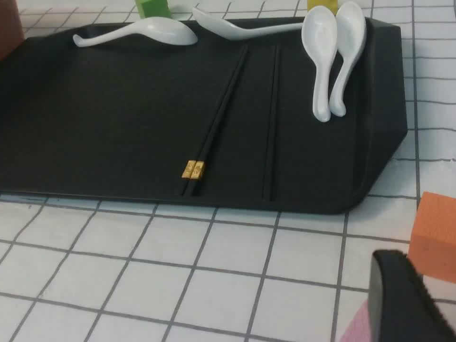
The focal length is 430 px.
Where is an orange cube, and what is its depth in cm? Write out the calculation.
Position in the image: (446, 234)
Edge pixels: (435, 278), (455, 198)
Size in pixels = √((455 - 435)² + (278 - 198)²) = 82 px
True size ≈ 4.8 cm
Distance from the camera = focal length · true size / size in pixels = 430 · 4.8 / 82 = 25.2 cm
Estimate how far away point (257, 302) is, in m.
0.260
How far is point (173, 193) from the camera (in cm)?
33.3
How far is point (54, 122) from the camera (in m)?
0.422
